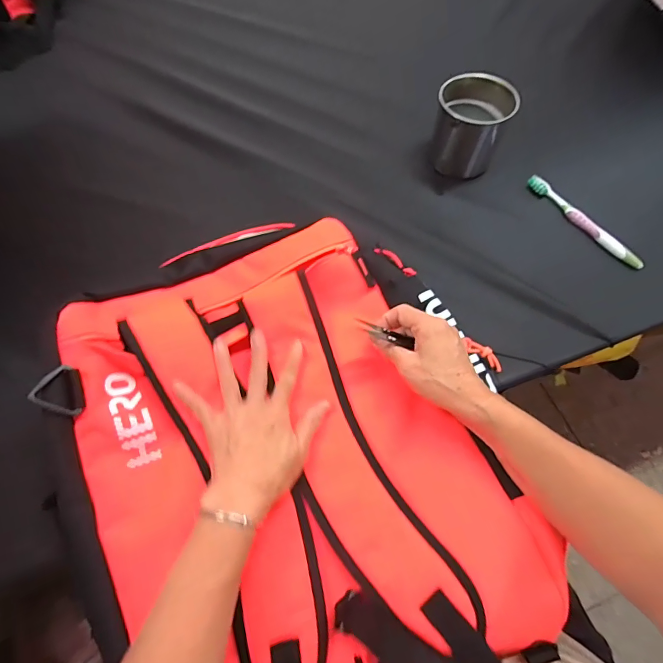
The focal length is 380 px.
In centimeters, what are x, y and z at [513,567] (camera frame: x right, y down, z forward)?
(15.6, 20.4, 32.5)

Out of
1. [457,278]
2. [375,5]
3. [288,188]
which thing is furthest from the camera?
[375,5]

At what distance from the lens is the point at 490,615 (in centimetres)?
30.1

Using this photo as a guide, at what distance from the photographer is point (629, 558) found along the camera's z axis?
30.0 centimetres

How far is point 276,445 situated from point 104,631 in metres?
0.206

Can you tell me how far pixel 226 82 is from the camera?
686 millimetres

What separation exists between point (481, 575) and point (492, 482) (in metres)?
0.079

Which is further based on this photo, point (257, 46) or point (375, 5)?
point (375, 5)

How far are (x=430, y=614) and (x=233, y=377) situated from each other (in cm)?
27.1

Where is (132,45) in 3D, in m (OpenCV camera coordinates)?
(-0.385, -0.549, 0.741)

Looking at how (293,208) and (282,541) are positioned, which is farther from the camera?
(293,208)

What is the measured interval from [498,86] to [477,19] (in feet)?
1.607

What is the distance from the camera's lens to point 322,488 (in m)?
0.363

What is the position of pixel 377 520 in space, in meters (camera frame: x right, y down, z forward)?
(0.042, 0.176, 0.348)

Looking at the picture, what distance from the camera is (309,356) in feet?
1.352

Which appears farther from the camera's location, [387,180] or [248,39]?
[248,39]

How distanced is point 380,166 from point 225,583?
0.584 meters

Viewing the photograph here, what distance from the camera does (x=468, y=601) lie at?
0.996 ft

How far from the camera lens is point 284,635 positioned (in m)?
0.308

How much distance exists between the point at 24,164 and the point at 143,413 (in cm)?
45.6

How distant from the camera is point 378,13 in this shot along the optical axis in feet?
3.116

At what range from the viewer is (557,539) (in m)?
0.339

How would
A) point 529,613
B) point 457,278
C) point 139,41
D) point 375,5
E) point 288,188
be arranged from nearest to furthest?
1. point 529,613
2. point 457,278
3. point 288,188
4. point 139,41
5. point 375,5
